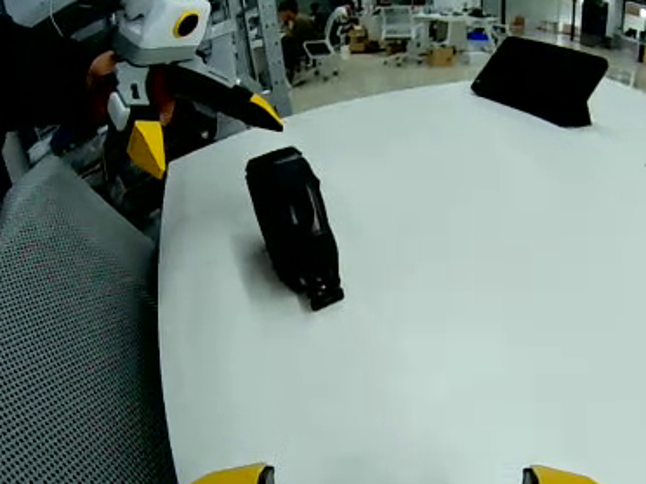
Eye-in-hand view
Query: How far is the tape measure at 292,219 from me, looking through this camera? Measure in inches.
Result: 9.7 in.
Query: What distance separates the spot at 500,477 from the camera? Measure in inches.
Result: 5.1 in.
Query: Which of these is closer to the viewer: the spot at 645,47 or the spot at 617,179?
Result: The spot at 617,179.
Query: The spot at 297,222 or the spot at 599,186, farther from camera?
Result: The spot at 599,186.
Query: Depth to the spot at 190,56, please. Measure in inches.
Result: 11.9 in.
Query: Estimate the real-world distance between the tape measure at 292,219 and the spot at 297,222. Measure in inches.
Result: 0.2 in.
